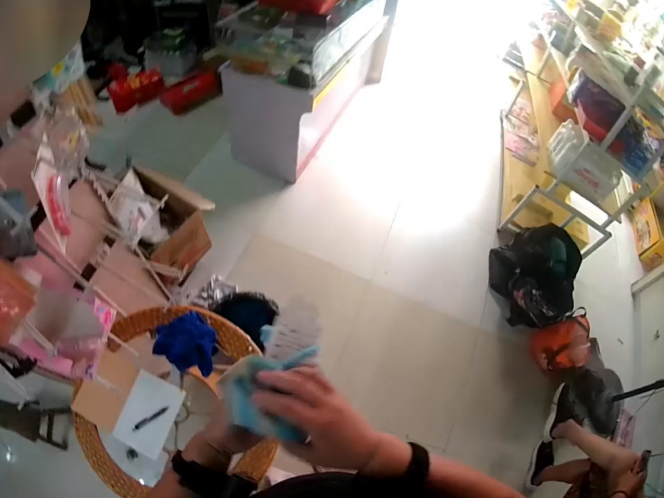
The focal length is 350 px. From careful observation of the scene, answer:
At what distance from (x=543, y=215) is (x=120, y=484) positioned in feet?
7.289

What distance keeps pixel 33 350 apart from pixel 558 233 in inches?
86.77

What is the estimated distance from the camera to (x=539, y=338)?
4.738 feet

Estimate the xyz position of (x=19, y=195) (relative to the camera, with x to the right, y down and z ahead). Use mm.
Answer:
(-407, -75, 320)

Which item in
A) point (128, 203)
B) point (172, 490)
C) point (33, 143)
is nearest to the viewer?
point (172, 490)

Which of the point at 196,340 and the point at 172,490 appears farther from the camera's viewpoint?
the point at 196,340

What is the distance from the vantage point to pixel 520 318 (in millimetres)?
1531

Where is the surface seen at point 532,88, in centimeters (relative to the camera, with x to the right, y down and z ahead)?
(136.7, -105.4, 187.0)

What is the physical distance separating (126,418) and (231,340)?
14.08 inches

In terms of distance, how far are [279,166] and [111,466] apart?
1.433 m

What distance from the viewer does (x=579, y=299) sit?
3.704 metres

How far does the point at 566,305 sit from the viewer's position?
4.541 ft

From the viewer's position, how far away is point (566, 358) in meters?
1.292

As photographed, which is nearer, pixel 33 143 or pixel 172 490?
pixel 172 490

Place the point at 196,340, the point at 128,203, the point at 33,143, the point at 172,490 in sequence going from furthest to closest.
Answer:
the point at 196,340, the point at 128,203, the point at 33,143, the point at 172,490

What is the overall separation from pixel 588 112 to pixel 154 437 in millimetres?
2021

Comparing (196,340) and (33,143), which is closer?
(33,143)

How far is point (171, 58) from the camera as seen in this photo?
1.995 metres

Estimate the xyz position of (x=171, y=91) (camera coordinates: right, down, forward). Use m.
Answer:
(-1.041, -1.067, 1.982)

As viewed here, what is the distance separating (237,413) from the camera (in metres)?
0.344

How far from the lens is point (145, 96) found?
6.331 ft

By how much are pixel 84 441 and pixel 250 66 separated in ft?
4.758

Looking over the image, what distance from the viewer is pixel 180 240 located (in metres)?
1.066
